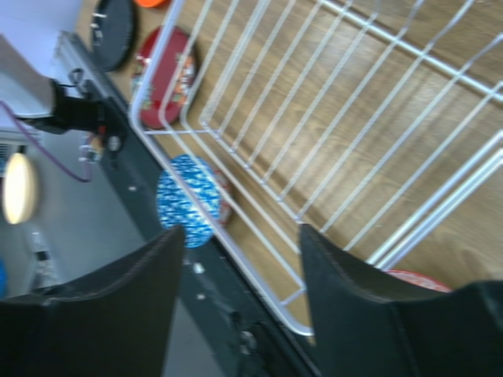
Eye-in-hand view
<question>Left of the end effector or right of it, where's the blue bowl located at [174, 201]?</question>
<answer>left</answer>
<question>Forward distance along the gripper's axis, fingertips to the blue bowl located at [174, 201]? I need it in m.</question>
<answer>0.184 meters</answer>
